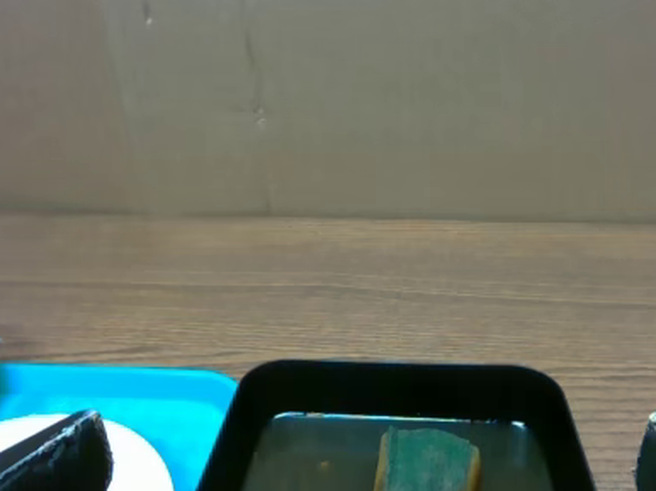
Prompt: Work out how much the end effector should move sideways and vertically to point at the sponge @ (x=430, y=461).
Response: 3.0 cm to the right, 15.2 cm down

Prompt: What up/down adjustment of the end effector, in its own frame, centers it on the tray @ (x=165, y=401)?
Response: 18.2 cm down

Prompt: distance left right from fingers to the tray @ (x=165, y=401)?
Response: 13.9 cm to the left

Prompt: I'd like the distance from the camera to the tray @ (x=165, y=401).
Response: 37.0 cm

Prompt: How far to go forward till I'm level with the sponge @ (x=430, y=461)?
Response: 14.0 cm

